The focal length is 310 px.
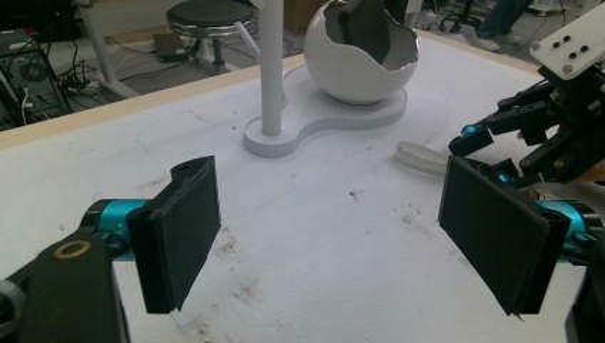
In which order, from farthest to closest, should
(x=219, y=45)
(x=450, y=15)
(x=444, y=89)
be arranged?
(x=450, y=15) → (x=219, y=45) → (x=444, y=89)

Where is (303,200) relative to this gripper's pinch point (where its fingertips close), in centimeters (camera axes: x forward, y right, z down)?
(15.9, -0.9, 1.8)

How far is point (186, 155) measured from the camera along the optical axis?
12.16 inches

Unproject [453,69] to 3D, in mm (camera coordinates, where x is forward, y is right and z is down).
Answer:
(538, 262, -178)

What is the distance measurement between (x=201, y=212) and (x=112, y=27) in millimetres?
1837

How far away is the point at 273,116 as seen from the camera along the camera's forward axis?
308 mm

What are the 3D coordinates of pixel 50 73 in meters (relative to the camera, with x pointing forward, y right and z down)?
(1.285, -1.055, -0.410)

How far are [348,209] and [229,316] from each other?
0.128 metres

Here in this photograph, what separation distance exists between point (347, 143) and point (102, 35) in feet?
5.335

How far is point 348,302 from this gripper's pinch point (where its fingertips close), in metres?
0.122

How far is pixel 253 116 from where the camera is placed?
1.218 ft

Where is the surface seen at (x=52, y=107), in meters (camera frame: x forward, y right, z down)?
(1.325, -1.082, -0.275)

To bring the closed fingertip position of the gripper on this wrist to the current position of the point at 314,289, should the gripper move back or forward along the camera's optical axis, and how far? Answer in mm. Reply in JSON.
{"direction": "forward", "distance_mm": 96}

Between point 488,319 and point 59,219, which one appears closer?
point 488,319

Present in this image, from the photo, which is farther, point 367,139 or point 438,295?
point 367,139

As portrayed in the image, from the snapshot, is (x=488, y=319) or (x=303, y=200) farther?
(x=303, y=200)

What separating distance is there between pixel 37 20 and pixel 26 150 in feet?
8.164

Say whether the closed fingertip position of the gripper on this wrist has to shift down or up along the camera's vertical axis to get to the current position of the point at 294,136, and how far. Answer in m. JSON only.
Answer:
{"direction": "up", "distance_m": 0.044}

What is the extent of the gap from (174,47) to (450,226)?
2311 mm

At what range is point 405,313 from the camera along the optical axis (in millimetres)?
201

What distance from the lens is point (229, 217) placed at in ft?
0.827

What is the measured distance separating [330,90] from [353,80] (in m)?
0.035

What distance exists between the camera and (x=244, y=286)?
20.8cm

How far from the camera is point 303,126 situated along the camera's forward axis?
338 millimetres

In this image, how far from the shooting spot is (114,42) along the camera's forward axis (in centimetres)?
213.6

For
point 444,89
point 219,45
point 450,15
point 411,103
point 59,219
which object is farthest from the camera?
point 450,15

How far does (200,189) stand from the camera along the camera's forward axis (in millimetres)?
86
